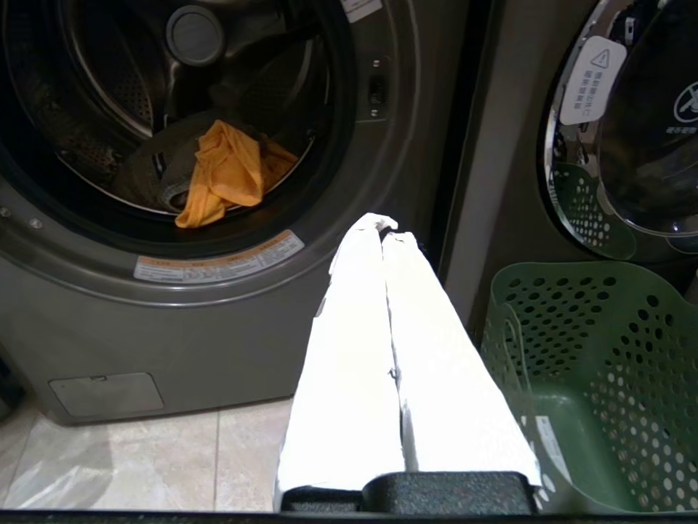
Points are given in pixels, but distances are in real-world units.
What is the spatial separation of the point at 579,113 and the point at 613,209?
17.7 cm

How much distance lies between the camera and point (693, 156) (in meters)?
0.661

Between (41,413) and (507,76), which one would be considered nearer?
(507,76)

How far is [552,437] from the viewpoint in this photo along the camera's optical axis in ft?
2.828

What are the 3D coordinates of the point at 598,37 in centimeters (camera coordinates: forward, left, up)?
(52.2, -26.8, 24.3)

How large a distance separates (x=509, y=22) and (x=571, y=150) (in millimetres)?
183

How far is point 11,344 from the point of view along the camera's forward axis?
682mm

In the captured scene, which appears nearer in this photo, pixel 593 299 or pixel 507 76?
pixel 507 76

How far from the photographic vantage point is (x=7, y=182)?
54.8 cm

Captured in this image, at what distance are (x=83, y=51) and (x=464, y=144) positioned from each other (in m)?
0.771

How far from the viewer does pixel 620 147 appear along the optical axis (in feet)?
2.057

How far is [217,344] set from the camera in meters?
0.756

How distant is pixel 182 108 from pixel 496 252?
29.14 inches

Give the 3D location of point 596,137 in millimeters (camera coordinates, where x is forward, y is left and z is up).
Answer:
(604, -308, 155)

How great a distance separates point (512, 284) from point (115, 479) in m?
0.732

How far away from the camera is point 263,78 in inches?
41.73

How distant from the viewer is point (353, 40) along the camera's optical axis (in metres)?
0.544

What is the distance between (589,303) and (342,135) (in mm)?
511

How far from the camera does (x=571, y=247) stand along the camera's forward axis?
2.401 ft

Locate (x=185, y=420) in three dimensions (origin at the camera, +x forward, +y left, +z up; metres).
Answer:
(0.866, 0.304, -0.293)

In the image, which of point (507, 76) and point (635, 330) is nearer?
point (507, 76)
